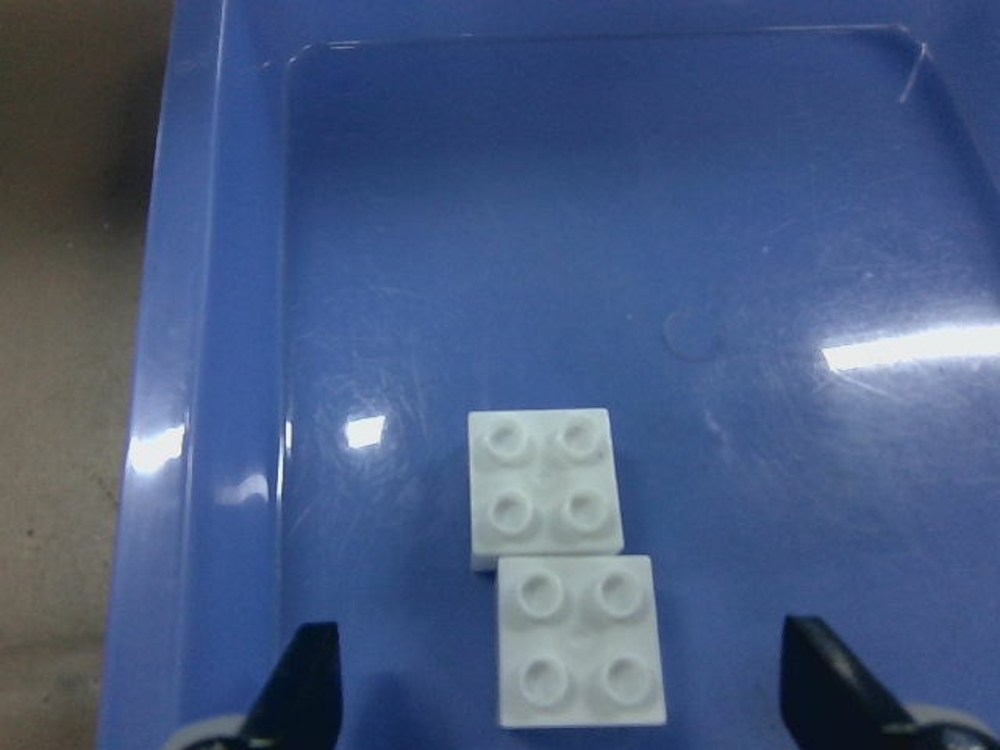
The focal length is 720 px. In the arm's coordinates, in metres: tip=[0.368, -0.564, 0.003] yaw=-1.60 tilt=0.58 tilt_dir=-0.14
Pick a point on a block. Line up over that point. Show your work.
Block: at (578, 649)
Spot straight below the gripper: (558, 641)
Error right in the picture ≈ 0.002 m
Error up in the picture ≈ -0.004 m
Picture right, in the arm's axes = (cos(yaw), sin(yaw)) = (cos(-1.60), sin(-1.60)) = (-0.029, -1.000)
Picture up, in the arm's axes = (-sin(yaw), cos(yaw)) = (1.000, -0.029)
Move = error right · picture right + error up · picture up = 0.002 · (-0.029, -1.000) + (-0.004) · (1.000, -0.029) = (-0.004, -0.002) m
New position = tip + move = (0.368, -0.564) + (-0.004, -0.002) = (0.364, -0.566) m
Length of the move = √((-0.004)² + (-0.002)²) = 0.004 m
Lined up to begin with (within 0.02 m)? 0.004 < 0.02, so yes
